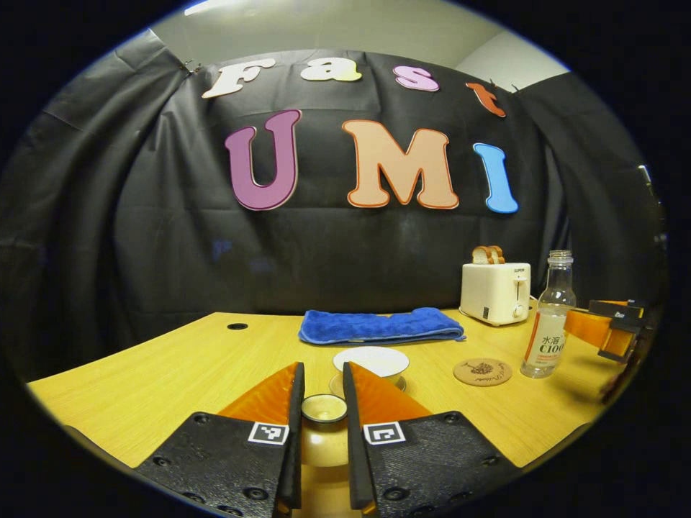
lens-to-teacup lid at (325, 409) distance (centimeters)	9.4
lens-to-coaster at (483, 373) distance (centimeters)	24.8
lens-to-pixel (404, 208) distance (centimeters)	60.5
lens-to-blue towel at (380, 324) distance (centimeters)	42.9
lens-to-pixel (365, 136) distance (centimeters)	56.2
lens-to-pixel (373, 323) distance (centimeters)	46.5
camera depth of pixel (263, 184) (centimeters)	56.5
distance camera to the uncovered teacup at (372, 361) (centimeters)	23.3
